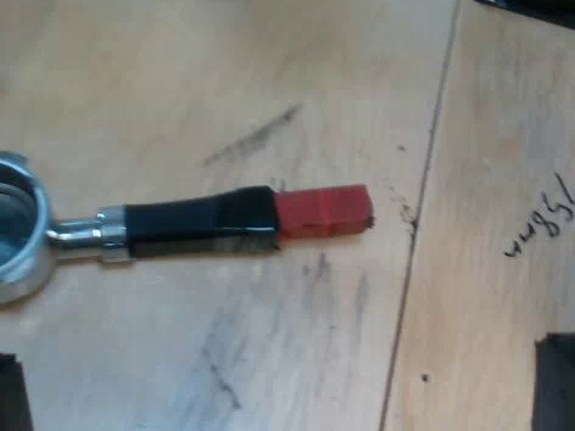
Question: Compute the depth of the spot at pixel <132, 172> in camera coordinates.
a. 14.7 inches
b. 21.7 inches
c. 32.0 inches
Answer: a

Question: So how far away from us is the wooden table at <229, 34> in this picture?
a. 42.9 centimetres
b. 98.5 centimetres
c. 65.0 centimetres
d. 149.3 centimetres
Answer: a

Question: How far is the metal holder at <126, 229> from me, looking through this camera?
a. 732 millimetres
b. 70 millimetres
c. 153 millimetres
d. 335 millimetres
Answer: d

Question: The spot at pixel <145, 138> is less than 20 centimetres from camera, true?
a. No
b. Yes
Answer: a

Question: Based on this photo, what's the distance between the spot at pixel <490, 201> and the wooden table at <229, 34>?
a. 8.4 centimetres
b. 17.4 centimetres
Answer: b

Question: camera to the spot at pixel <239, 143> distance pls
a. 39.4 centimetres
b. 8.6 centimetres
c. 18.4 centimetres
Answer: a

